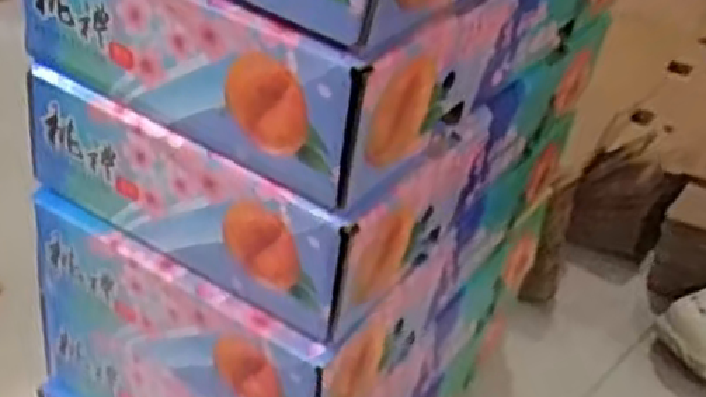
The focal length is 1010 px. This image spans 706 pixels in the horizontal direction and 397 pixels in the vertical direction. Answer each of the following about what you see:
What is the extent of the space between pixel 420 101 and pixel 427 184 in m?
0.081

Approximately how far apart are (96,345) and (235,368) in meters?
0.147

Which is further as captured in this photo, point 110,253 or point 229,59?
point 110,253

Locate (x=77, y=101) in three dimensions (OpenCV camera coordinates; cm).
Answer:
(-17.2, -6.1, 61.9)

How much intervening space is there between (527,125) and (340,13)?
12.76 inches

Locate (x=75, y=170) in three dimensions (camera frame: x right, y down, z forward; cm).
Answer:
(-18.3, -1.8, 65.1)

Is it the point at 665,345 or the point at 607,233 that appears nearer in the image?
the point at 665,345

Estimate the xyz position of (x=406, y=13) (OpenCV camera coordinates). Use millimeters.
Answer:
(26, -92, 497)

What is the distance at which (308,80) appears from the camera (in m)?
0.502

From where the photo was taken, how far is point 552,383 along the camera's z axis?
40.24 inches

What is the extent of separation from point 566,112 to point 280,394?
0.359 metres

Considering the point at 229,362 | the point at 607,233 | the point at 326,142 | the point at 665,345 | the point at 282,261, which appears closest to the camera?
the point at 326,142

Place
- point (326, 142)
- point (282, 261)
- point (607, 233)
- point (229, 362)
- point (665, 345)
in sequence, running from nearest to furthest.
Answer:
point (326, 142), point (282, 261), point (229, 362), point (665, 345), point (607, 233)

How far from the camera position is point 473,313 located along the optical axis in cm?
87.6

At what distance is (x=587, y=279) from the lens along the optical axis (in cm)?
113.3

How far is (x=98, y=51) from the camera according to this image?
1.903 ft

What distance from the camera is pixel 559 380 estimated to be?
3.374 ft

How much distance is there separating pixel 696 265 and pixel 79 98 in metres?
0.731

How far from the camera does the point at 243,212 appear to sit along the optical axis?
57.9cm

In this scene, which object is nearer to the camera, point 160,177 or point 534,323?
point 160,177

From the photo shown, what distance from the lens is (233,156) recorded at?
55.7 centimetres

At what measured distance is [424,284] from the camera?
0.719 m

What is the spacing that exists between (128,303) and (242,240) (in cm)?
14.0
